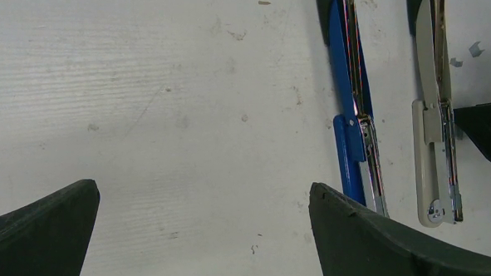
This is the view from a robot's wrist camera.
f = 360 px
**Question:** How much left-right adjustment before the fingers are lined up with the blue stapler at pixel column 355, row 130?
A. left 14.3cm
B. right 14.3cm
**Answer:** B. right 14.3cm

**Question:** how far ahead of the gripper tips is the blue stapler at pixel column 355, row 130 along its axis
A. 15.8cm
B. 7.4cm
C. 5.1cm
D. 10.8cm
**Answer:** A. 15.8cm

